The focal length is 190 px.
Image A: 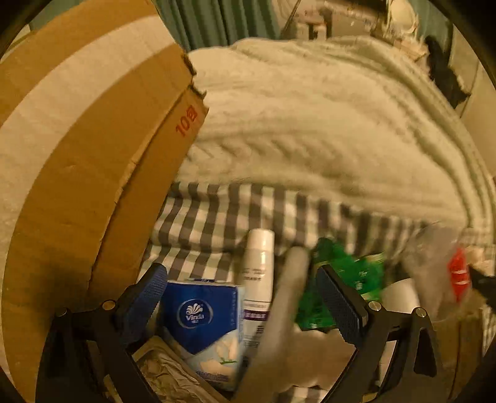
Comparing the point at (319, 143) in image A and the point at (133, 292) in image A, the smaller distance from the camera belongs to the point at (133, 292) in image A.
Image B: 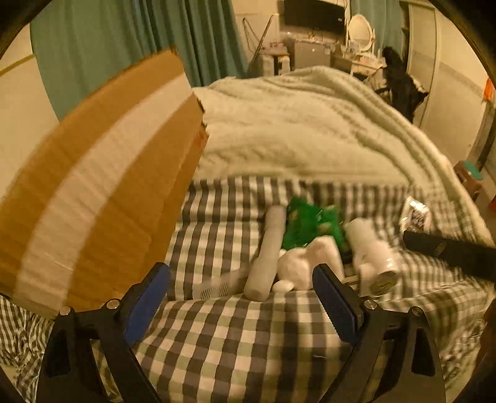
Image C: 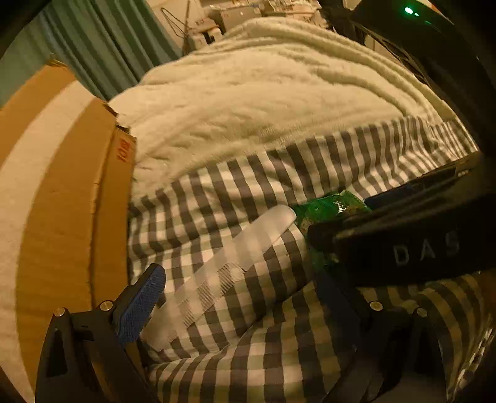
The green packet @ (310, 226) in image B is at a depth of 19.0 cm.
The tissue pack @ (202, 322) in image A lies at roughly 9.9 cm from the camera.
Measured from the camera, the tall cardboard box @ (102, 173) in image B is 8.9 cm away.
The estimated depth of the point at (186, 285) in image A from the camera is 11.1 cm.
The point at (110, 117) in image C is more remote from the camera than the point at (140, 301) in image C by 5.7 cm.
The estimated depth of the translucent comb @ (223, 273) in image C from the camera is 13.6 cm.
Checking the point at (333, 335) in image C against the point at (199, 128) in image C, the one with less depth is the point at (333, 335) in image C.
